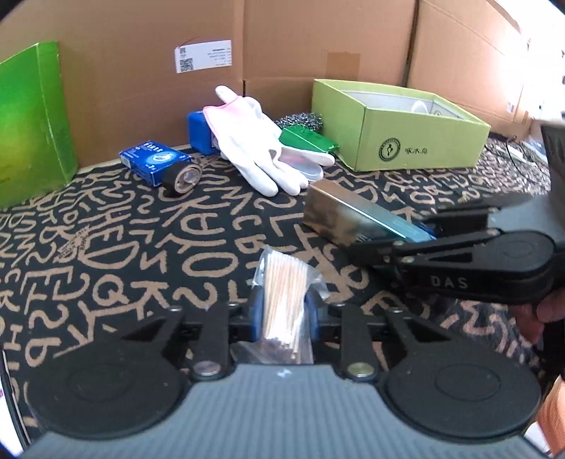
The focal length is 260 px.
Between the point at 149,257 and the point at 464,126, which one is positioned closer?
the point at 149,257

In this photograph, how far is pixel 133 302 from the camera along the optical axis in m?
0.16

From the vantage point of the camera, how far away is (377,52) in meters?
0.39

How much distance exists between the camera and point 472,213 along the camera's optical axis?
15.9 cm

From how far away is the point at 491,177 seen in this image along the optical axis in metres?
0.38

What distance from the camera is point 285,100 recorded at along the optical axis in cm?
39.8

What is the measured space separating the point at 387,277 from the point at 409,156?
220mm

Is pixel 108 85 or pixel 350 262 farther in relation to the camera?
pixel 108 85

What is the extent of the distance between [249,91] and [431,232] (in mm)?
332

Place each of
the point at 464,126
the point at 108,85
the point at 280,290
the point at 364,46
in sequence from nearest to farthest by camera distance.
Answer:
the point at 280,290
the point at 108,85
the point at 464,126
the point at 364,46

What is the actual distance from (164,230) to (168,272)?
0.05 m

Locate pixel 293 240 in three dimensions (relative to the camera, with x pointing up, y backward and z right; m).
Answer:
(-0.009, -0.224, 0.008)

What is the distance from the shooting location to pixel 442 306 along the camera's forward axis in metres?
0.17

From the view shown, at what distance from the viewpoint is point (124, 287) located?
17.1 cm

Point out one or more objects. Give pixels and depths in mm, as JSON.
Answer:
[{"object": "desk", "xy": [141, 247], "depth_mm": 204}, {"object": "cotton swab bag", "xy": [282, 300], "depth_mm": 135}]

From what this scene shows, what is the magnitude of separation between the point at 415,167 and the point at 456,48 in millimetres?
408

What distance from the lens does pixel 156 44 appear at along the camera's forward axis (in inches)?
10.34

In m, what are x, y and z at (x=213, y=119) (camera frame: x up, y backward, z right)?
(0.137, -0.296, -0.087)
